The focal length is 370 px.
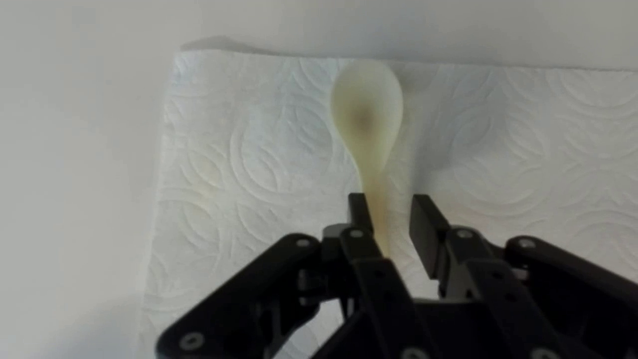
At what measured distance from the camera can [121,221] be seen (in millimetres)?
181

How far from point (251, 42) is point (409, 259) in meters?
0.136

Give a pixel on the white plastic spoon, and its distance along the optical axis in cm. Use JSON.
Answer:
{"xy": [366, 114], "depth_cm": 18.0}

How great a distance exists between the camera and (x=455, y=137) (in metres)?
0.182

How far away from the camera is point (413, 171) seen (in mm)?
181

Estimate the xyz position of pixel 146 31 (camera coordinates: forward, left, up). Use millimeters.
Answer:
(192, 92, 78)

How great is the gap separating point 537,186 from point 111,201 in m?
0.210

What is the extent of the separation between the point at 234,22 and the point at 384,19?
7.8 cm

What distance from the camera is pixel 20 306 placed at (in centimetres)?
17.8

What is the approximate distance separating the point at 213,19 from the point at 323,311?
0.159m

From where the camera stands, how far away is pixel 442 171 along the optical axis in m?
0.180

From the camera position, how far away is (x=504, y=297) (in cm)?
8.8

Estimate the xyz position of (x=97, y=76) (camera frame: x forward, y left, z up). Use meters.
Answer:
(0.190, 0.116, 0.054)

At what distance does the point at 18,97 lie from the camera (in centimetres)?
19.0

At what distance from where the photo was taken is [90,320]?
6.96 inches
